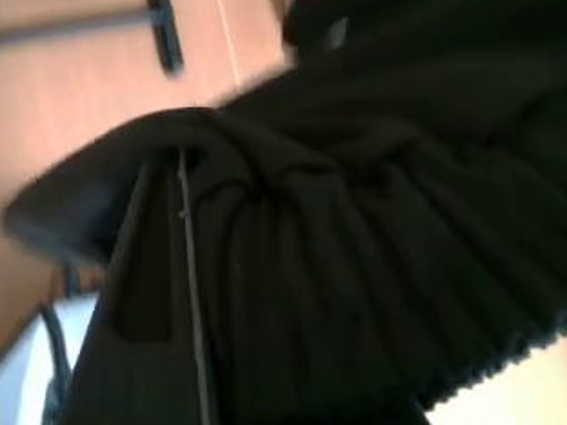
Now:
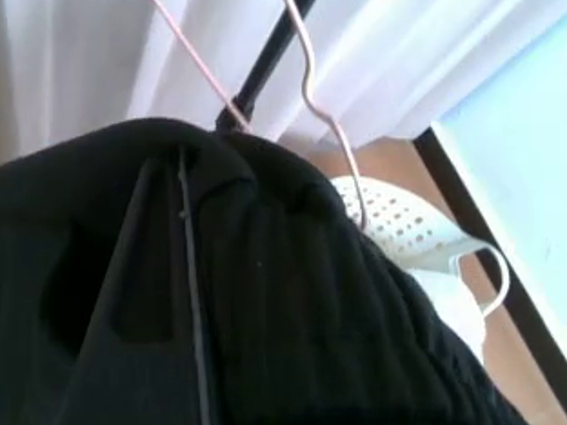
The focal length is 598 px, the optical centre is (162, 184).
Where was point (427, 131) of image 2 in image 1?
out of view
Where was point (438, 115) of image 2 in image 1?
out of view
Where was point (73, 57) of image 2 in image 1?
out of view
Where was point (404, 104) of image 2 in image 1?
out of view
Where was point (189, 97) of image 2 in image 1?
out of view
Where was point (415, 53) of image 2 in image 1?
out of view
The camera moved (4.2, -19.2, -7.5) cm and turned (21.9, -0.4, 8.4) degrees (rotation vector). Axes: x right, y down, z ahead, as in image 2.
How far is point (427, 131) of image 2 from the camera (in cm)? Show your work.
Match in image 1: out of view, so can't triangulate
Depth: about 171.0 cm
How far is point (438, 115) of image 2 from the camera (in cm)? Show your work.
Match in image 1: out of view, so can't triangulate
Depth: about 163.3 cm
